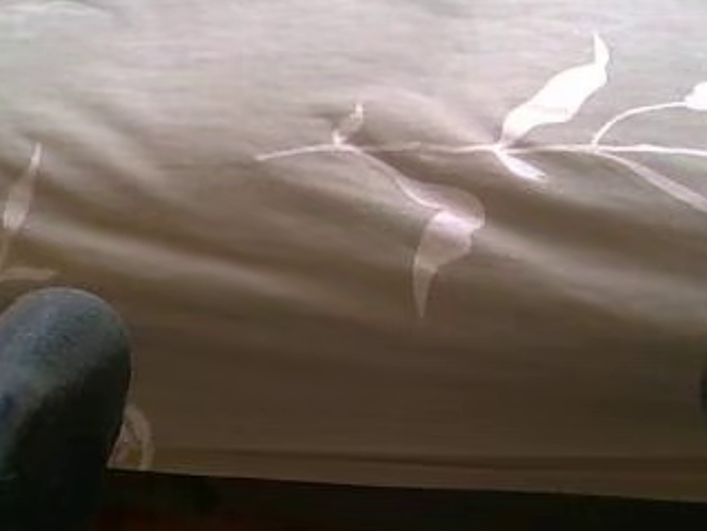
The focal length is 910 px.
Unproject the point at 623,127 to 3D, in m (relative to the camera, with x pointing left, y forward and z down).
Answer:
(-0.110, 0.363, -0.056)

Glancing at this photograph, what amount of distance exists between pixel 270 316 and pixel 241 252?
31 millimetres

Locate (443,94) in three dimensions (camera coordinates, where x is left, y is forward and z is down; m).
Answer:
(-0.039, 0.383, -0.072)

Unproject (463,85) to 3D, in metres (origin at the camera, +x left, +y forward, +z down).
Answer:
(-0.047, 0.384, -0.076)

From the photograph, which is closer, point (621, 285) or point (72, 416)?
point (72, 416)

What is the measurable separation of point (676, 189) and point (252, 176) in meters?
0.172

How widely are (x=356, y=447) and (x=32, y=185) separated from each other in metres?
0.206

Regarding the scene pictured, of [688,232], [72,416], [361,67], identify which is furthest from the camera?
[361,67]

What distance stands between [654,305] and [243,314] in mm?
172

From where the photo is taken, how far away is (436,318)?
1.220ft

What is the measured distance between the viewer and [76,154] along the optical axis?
0.394 metres

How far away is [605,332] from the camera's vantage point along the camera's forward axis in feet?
1.189

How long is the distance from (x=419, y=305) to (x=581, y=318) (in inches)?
2.60

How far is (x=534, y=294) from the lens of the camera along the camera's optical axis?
0.361m

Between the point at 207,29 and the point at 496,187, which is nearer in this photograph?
the point at 496,187

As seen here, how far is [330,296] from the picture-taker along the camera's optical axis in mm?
378

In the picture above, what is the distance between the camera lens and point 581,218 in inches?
13.98

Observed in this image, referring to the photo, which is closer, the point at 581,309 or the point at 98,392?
the point at 98,392

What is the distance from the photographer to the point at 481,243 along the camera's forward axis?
0.361 m

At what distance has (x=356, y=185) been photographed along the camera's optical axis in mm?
372

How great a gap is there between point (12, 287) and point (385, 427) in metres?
0.189

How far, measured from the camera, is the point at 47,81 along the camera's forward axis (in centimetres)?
41.1

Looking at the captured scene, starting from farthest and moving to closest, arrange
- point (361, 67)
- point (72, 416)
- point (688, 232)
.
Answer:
point (361, 67)
point (688, 232)
point (72, 416)
